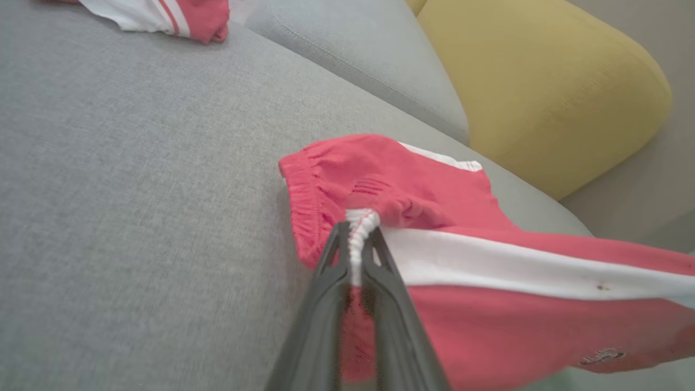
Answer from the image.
Report the depth value at point (486, 326). Report lengths in inches.

Around 4.6 in.

How far from the camera would you say point (605, 114) is? Report lengths in inches.

Around 22.2 in.

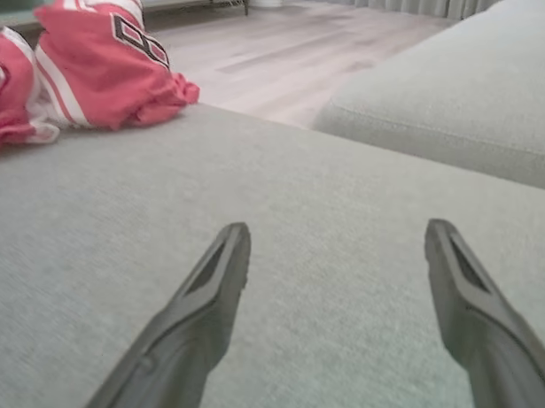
Report the depth value at point (362, 50). Report lengths in inches.

Around 89.0 in.

How far from the camera would you say point (82, 7) is? Report lengths in inches.

Around 15.7 in.

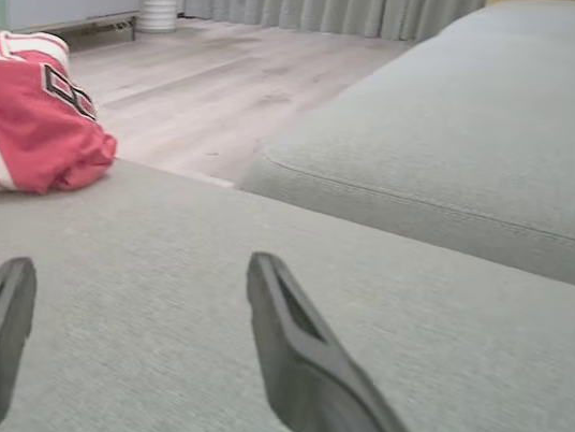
Report the depth value at point (137, 77). Report lengths in inches.

Around 88.9 in.

How far from the camera would you say point (482, 363) is? Report lengths in inches.

Around 9.7 in.

